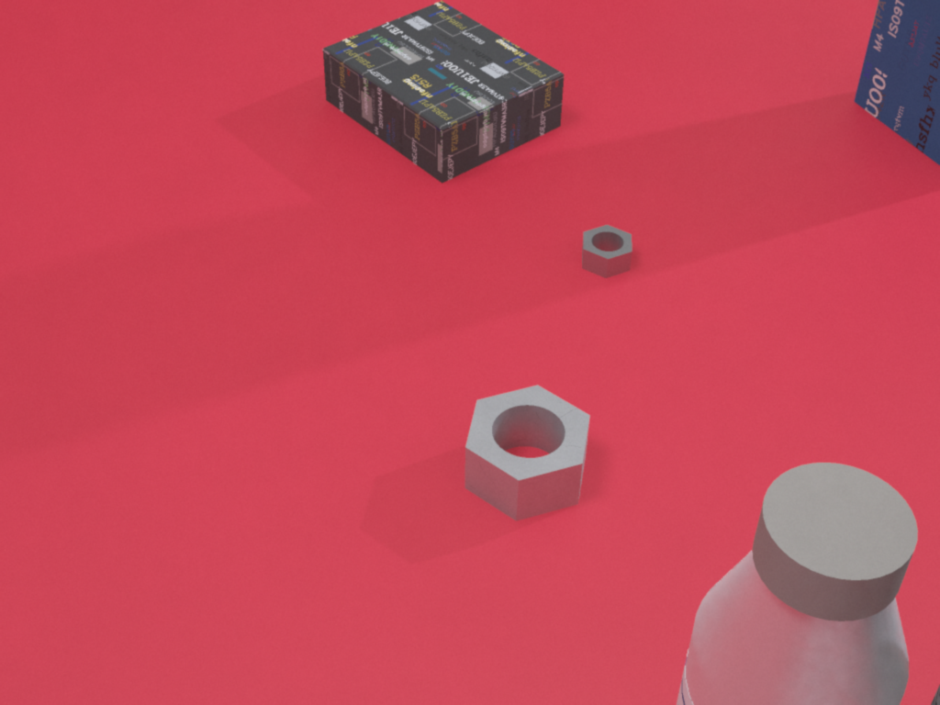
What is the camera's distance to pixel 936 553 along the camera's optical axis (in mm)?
437

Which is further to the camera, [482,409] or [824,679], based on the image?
[482,409]

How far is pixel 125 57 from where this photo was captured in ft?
2.149

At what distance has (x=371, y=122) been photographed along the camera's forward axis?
0.605 m

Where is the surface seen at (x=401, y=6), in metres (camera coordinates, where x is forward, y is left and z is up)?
(0.695, 0.035, 0.178)

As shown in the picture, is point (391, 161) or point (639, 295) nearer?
point (639, 295)

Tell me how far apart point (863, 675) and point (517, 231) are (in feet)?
1.030

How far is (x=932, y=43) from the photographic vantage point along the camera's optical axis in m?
0.578

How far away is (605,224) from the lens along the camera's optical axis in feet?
1.847

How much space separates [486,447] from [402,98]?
199 millimetres

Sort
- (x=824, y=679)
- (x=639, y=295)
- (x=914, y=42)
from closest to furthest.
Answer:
1. (x=824, y=679)
2. (x=639, y=295)
3. (x=914, y=42)

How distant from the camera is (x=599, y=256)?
0.532m

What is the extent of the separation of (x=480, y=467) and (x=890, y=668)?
0.609 feet

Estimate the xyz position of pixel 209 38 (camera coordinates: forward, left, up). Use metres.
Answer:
(0.670, 0.129, 0.156)

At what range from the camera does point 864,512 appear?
26.6 cm

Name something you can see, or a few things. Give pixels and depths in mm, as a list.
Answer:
- nut (528,428): 463 mm

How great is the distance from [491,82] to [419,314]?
12.8cm

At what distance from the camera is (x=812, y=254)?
550mm
